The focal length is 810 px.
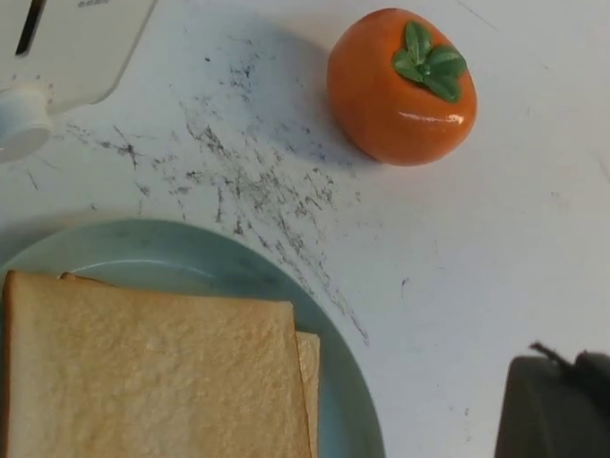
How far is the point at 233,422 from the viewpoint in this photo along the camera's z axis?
1.008 feet

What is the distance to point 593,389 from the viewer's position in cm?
10.6

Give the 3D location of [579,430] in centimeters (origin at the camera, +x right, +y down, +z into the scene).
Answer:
(3.2, 2.3, 9.7)

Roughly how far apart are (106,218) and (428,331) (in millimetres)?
180

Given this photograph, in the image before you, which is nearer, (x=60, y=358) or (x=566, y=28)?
(x=60, y=358)

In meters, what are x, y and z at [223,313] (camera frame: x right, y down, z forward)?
(-0.033, 0.034, 0.325)

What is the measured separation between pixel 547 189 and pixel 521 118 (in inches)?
2.24

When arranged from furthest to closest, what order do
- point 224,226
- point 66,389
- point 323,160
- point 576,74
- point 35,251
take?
1. point 576,74
2. point 323,160
3. point 224,226
4. point 35,251
5. point 66,389

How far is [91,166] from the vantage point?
369 millimetres

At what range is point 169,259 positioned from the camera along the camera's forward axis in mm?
361

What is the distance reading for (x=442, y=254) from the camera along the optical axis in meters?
0.466

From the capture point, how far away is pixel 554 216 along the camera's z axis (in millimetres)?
540

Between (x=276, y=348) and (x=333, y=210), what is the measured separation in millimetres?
124

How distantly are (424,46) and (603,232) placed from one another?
202 mm

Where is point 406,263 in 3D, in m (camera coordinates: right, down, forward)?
(0.055, 0.019, 0.448)

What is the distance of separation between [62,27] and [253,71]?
0.609 feet

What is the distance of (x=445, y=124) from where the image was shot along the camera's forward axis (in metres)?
0.436

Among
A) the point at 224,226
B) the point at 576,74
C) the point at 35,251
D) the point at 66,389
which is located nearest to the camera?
the point at 66,389

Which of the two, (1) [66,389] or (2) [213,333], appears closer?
(1) [66,389]

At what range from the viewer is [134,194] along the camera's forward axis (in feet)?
1.229

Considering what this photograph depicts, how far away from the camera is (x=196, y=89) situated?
42.6 cm

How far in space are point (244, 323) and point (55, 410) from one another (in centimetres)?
8.6
